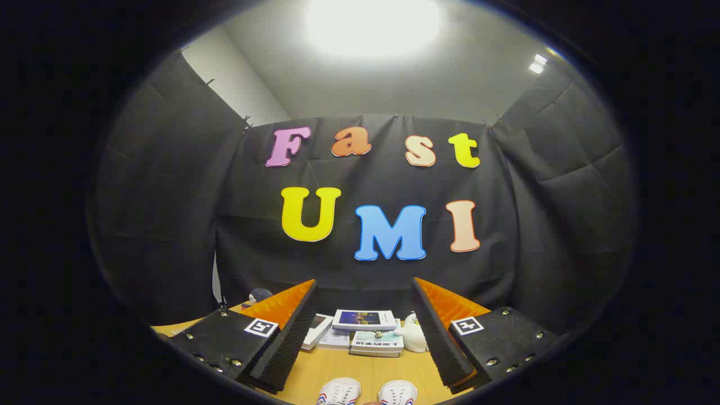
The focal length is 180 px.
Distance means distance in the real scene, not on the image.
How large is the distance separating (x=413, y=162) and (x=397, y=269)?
2.195 ft

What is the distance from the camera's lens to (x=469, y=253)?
2.672 feet

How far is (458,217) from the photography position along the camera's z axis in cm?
87.4

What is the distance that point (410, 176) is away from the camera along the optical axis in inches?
38.07

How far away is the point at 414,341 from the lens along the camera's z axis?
1.404ft

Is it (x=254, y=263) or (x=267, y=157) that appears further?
(x=267, y=157)

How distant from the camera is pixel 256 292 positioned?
534 millimetres

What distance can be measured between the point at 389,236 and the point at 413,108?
211.8 centimetres

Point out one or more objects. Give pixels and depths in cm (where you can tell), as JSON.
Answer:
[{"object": "wooden table", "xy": [315, 371]}, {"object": "white toy", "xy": [415, 335], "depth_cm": 44.3}]

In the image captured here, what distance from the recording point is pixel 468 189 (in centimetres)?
90.8

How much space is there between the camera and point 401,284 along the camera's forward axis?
0.846 meters

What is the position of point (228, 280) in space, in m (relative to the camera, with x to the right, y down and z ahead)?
(-0.888, 0.526, 0.866)

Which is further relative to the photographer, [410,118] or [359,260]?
[410,118]

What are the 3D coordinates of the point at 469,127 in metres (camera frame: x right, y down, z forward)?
(0.739, -0.665, 1.036)

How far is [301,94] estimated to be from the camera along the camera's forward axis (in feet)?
6.101

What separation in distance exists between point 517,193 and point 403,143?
77.2cm

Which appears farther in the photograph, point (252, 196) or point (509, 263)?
point (252, 196)

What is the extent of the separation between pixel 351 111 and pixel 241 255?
2.332 m
